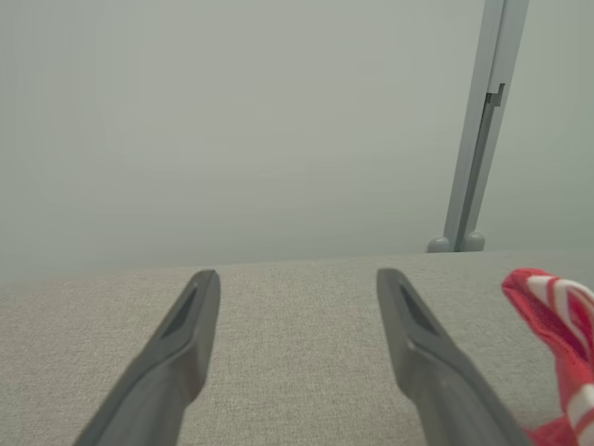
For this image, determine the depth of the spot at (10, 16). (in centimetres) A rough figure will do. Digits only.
52
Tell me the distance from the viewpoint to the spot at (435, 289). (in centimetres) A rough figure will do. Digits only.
34
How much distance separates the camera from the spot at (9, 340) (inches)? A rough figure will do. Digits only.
12
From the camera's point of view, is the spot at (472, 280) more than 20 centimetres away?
Yep
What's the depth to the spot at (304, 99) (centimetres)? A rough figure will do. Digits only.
60
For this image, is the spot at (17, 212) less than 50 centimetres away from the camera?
Nope
